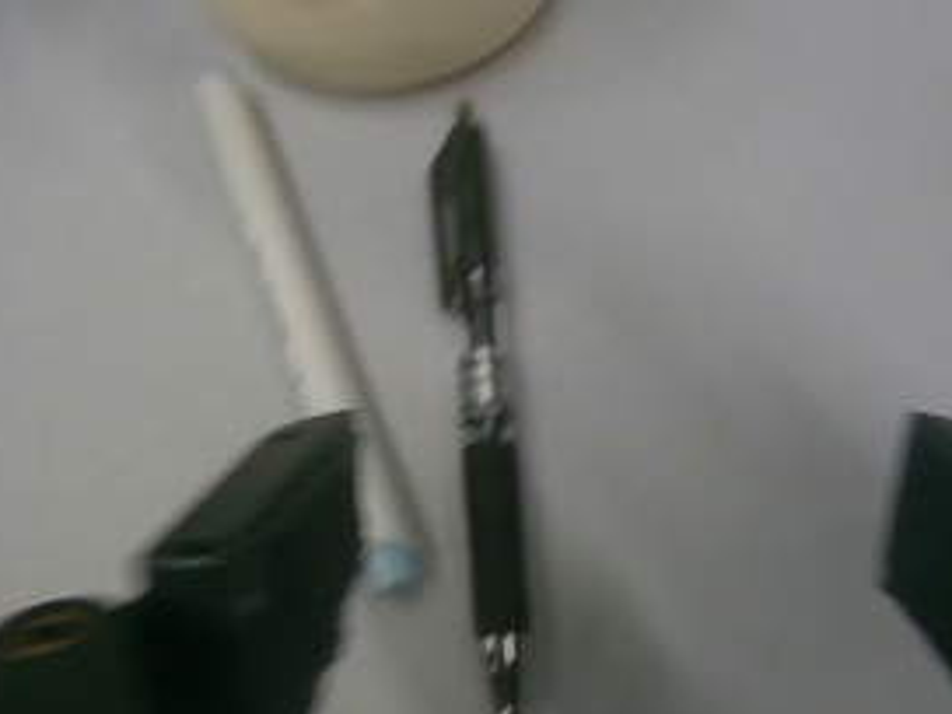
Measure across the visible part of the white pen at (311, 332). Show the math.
Actual size ≈ 1.5 cm
Opposite edges: (285, 342), (344, 320)
Size in the image = √((344 - 285)² + (342 - 320)²) = 63 px
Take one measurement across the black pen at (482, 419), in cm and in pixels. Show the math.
Actual size ≈ 1.2 cm
Opposite edges: (459, 422), (514, 416)
Size in the image = √((514 - 459)² + (422 - 416)²) = 55 px
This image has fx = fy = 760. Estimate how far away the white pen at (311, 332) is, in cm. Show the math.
Distance = focal length × actual size / size in the image = 760 × 1.5 / 63 = 18.1 cm
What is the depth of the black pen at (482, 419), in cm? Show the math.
Distance = focal length × actual size / size in the image = 760 × 1.2 / 55 = 16.6 cm
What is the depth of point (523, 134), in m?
0.199
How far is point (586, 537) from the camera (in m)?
0.155
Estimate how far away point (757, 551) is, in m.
0.154
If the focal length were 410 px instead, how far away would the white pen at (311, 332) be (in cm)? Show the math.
Distance = focal length × actual size / size in the image = 410 × 1.5 / 63 = 9.8 cm
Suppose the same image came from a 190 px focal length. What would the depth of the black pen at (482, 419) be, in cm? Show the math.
Distance = focal length × actual size / size in the image = 190 × 1.2 / 55 = 4.1 cm
